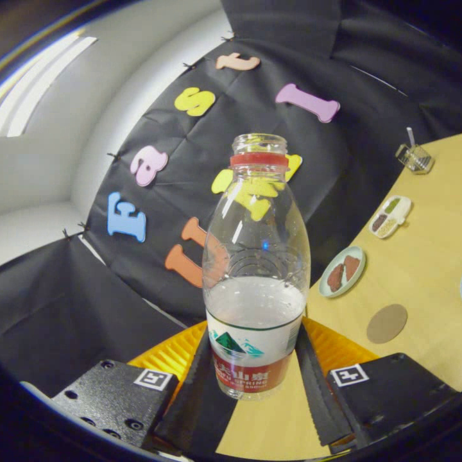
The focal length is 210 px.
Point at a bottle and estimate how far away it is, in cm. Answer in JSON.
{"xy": [254, 269], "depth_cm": 9.0}
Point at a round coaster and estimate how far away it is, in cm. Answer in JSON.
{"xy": [387, 323], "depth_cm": 32.8}
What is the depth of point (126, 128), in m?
1.27
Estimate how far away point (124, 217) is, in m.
1.06
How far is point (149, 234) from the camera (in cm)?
102.3
